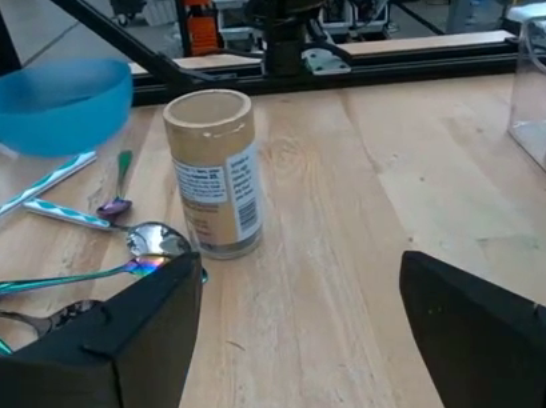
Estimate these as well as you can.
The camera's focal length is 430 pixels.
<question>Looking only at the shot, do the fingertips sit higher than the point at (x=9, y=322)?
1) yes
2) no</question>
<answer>1) yes</answer>
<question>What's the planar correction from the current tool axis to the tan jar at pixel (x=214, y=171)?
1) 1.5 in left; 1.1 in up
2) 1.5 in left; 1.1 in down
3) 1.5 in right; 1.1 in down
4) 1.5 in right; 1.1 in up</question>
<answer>2) 1.5 in left; 1.1 in down</answer>
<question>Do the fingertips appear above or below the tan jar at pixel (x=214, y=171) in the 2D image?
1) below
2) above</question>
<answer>1) below</answer>
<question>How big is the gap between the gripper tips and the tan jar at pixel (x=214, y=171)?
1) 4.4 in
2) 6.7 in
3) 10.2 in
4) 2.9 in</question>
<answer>2) 6.7 in</answer>
